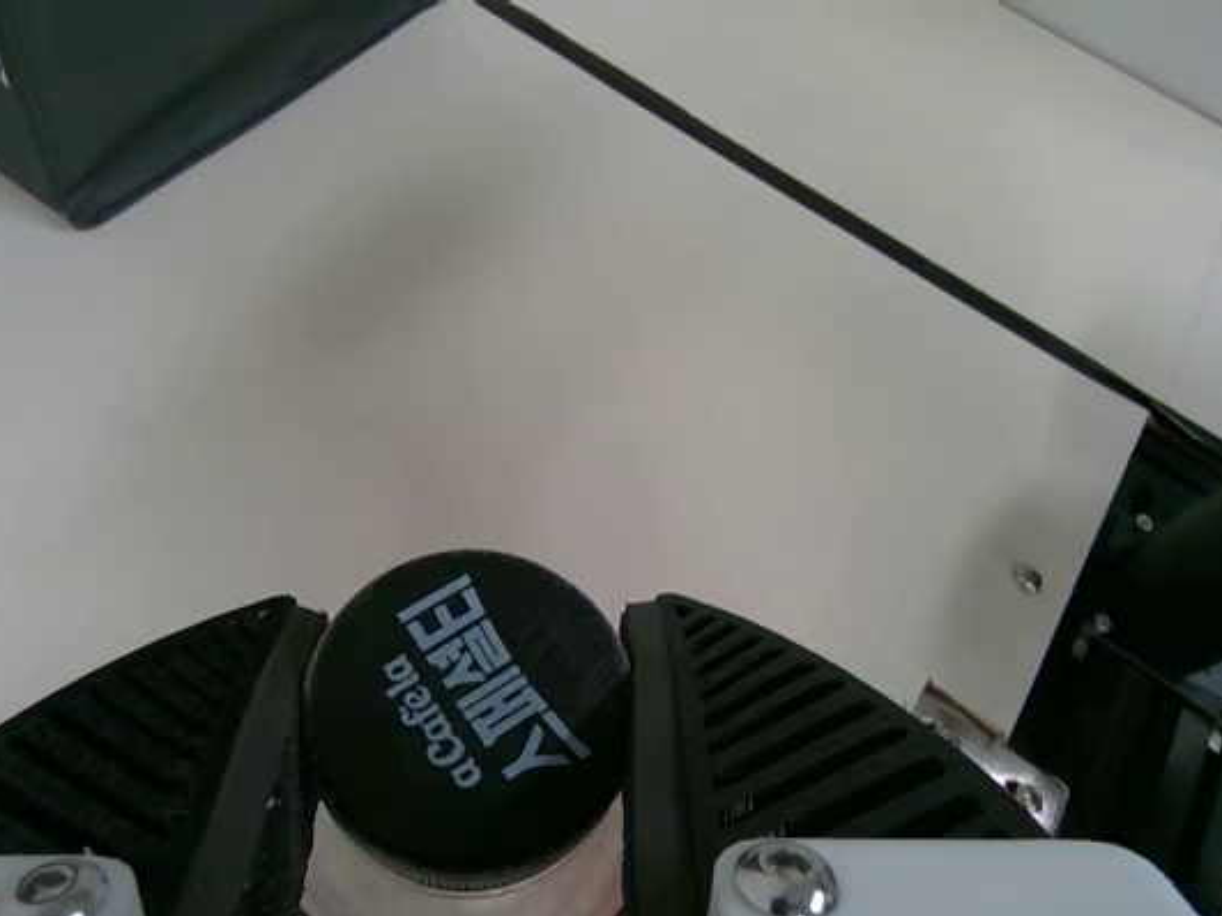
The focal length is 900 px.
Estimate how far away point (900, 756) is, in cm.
8.8
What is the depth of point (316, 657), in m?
0.11
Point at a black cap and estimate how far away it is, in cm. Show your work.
Position in the image: (470, 689)
Opposite edges: (467, 551), (467, 880)
Size in the image = 880 - 551 = 329 px
Actual size: about 4.0 cm
Depth = focal length * actual size / size in the image = 900 * 4.0 / 329 = 10.9 cm
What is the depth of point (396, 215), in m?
0.45
